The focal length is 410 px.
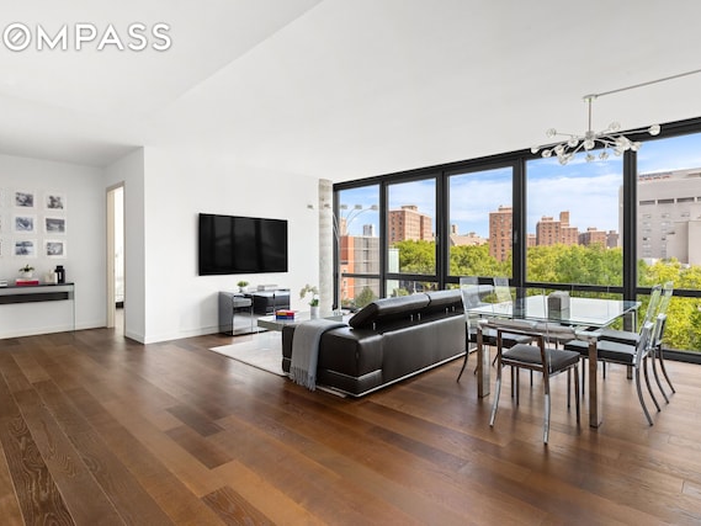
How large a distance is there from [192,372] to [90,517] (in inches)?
88.0

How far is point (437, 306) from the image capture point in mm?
4156

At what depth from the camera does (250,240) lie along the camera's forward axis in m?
6.52

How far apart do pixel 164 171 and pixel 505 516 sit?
17.6 ft

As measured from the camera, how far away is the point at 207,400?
3284mm

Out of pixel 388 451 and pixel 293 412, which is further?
pixel 293 412

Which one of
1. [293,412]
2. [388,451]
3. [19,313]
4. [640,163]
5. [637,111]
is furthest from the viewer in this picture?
[19,313]

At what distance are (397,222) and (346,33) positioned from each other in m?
4.86

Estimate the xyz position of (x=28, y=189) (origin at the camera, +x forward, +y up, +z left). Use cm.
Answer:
(578, 105, 455)

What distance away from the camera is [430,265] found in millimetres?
6734

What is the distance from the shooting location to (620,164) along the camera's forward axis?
491 cm

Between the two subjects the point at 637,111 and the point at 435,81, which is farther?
the point at 637,111

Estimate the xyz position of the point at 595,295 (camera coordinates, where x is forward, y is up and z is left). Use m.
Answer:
(5.02, -0.39, -2.95)

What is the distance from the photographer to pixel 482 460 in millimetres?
2382

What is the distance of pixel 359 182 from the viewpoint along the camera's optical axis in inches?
307

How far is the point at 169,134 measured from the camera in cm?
479

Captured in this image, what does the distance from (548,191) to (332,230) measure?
377 cm

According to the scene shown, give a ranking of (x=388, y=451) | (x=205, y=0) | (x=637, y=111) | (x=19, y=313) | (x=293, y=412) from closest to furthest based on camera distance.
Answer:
(x=205, y=0) < (x=388, y=451) < (x=293, y=412) < (x=637, y=111) < (x=19, y=313)

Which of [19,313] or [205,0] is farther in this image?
[19,313]

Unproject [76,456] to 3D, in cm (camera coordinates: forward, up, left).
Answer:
(239, -113, 160)

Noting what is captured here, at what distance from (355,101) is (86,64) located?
209 cm

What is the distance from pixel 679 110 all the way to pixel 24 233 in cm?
804

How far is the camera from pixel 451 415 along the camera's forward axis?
9.92 ft
